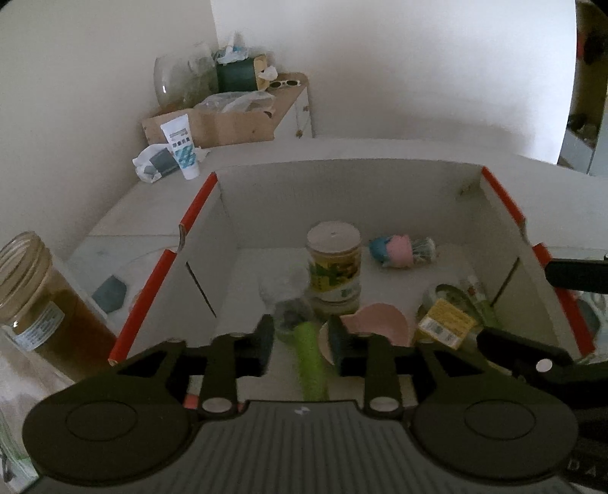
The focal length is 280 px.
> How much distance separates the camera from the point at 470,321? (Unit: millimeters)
approximately 156 mm
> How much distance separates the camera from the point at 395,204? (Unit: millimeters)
approximately 275 mm
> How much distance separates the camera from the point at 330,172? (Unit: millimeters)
approximately 262 mm
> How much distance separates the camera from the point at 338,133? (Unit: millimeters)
approximately 1148 mm
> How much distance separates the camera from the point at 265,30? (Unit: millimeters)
approximately 861 mm
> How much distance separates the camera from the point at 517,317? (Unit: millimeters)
approximately 176 mm
